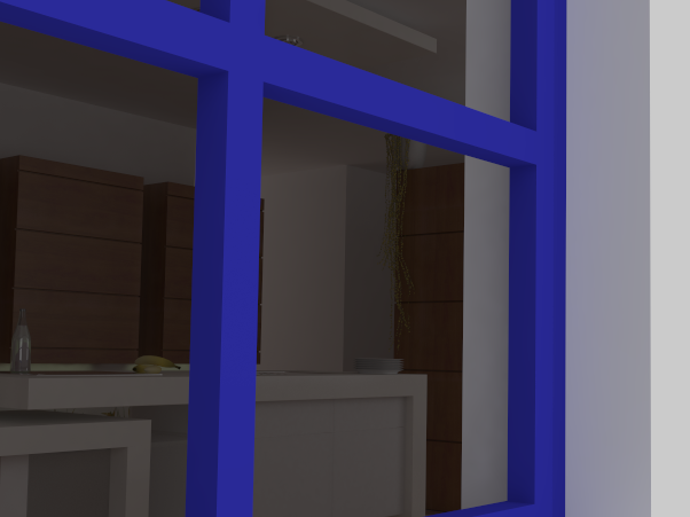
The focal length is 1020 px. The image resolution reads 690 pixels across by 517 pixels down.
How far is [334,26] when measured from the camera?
181 inches

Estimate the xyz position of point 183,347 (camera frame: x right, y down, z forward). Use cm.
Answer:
(-107, 60, 676)

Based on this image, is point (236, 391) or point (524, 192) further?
point (524, 192)

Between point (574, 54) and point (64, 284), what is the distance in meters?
5.46

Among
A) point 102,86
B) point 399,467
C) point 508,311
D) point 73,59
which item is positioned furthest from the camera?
point 102,86

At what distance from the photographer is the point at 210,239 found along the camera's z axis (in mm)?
636

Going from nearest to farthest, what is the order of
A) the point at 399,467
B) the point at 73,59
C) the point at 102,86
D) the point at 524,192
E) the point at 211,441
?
the point at 211,441
the point at 524,192
the point at 399,467
the point at 73,59
the point at 102,86

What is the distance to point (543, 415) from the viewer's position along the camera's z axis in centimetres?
92

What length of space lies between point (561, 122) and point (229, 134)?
44cm

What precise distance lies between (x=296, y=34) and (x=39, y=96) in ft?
7.91

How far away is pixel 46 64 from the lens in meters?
5.82

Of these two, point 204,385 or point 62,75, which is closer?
point 204,385

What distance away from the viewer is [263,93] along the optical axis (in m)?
0.69

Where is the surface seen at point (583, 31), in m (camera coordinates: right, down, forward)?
(0.23, -0.22, 0.97)

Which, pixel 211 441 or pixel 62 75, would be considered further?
pixel 62 75

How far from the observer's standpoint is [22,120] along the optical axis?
20.8 ft

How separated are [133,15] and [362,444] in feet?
13.3

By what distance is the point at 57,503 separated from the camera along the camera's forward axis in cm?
343

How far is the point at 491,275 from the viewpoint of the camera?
102cm

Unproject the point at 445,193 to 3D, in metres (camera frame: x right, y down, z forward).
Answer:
(0.58, -0.38, 5.93)

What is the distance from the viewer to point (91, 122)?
265 inches

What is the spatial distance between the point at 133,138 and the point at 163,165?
0.30m

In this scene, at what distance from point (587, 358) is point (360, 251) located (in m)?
7.87
